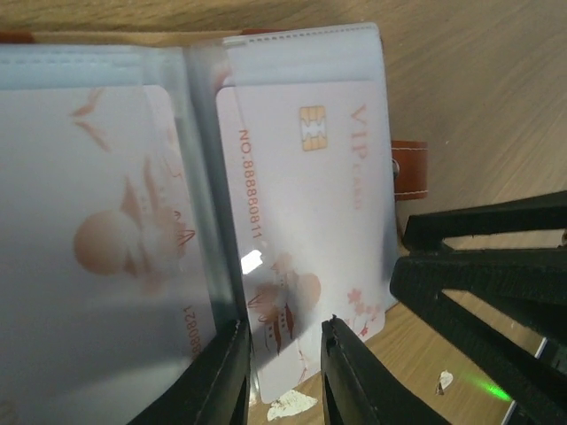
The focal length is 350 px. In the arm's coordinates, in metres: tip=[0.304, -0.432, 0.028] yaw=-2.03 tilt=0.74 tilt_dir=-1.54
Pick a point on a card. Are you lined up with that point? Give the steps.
Card: at (306, 146)
Where the gripper would land if it went straight down: (281, 338)
Gap right in the image: about 0.005 m
Gap up in the image: about 0.053 m
Image right, in the arm's axes = (cos(yaw), sin(yaw)) = (cos(-2.03), sin(-2.03)) = (-0.443, -0.896)
Image up, in the arm's axes = (-sin(yaw), cos(yaw)) = (0.896, -0.443)
Move = gap right * image right + gap up * image up = 0.005 * (-0.443, -0.896) + 0.053 * (0.896, -0.443) = (0.045, -0.028) m
Target = tip + move = (0.304, -0.432) + (0.045, -0.028) = (0.349, -0.460) m
Length of the move = sqrt(0.045^2 + (-0.028)^2) = 0.053 m
Lined up (within 0.02 m)? 0.053 >= 0.02, so no
